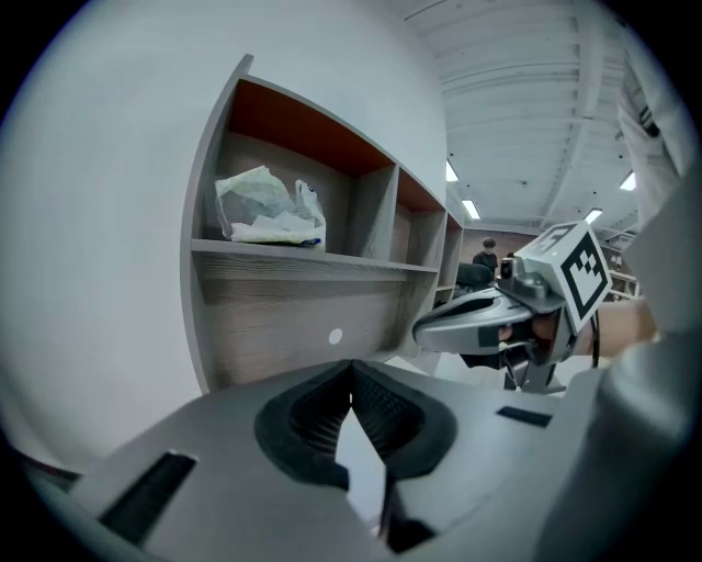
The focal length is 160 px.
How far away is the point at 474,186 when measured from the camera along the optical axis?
2.633 m

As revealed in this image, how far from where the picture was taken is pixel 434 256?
1.748 feet

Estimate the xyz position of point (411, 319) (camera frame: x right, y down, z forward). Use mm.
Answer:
(234, 150, 599)

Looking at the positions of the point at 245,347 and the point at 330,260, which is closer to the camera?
the point at 330,260

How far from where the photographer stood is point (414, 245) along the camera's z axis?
1.937 feet

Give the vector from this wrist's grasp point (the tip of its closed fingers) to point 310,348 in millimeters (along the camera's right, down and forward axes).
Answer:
(-111, 124, 297)

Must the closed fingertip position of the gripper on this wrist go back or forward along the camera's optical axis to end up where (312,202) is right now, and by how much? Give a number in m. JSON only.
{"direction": "forward", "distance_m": 0.098}

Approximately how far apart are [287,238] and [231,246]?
0.221 ft

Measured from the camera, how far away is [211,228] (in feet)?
0.725

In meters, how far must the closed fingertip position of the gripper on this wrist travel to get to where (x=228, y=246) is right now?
0.168

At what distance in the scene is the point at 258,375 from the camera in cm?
32.2

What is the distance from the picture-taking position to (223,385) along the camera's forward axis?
0.268 meters

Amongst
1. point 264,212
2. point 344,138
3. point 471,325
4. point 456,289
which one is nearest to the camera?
point 471,325

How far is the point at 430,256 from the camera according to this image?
546 mm

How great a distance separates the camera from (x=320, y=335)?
42.0cm

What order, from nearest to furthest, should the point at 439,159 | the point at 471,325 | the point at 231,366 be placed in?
the point at 471,325, the point at 231,366, the point at 439,159

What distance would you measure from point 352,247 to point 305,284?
5.57 inches

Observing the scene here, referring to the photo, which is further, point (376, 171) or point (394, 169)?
point (376, 171)

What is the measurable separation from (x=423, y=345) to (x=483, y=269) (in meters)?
1.363

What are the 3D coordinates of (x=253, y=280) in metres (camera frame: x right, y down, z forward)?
(-0.182, 0.000, 0.286)

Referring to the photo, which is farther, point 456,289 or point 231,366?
point 456,289

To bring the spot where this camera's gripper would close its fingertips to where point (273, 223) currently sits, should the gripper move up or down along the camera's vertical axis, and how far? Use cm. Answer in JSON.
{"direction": "up", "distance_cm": 12.2}

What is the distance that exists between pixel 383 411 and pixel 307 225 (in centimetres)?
20.6

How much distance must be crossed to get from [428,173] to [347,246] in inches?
23.60

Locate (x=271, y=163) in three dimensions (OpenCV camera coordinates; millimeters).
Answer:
(-151, -226, 260)

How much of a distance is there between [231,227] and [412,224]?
587 millimetres

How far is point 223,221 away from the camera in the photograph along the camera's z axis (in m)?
0.164
